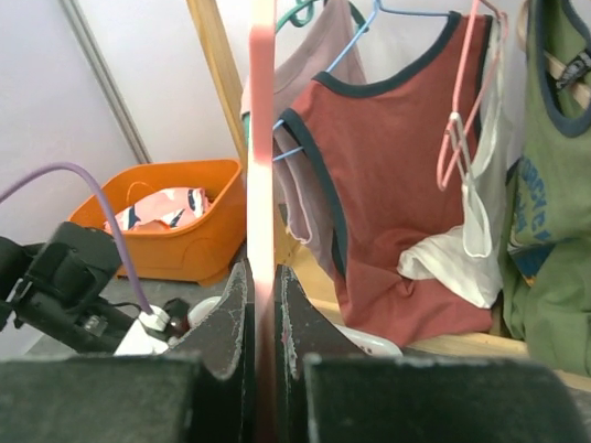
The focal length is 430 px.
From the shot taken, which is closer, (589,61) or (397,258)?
(589,61)

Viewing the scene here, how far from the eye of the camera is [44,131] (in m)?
0.957

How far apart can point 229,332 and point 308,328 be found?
1.6 cm

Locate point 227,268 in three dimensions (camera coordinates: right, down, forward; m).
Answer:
(-0.146, 0.100, 0.923)

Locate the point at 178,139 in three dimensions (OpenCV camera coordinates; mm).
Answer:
(-313, -219, 1131)

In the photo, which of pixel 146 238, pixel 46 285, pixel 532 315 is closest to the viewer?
pixel 46 285

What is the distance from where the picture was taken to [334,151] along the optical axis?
523mm

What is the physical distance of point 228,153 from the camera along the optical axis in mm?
1094

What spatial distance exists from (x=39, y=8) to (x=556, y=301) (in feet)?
3.711

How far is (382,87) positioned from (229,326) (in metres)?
0.497

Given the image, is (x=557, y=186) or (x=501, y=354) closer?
(x=557, y=186)

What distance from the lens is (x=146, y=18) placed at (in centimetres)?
94.3

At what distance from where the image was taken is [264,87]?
12.0 cm

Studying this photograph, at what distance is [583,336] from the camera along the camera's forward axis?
491 millimetres

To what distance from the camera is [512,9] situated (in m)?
0.673

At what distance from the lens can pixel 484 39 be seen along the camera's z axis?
0.588 metres

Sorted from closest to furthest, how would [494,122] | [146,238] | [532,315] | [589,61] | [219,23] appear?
1. [589,61]
2. [532,315]
3. [494,122]
4. [219,23]
5. [146,238]

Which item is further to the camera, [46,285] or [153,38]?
[153,38]

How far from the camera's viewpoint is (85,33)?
3.321ft

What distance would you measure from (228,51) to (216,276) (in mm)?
455

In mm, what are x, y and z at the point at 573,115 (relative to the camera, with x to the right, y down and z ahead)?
(287, -110, 454)

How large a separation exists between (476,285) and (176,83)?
79.4 cm
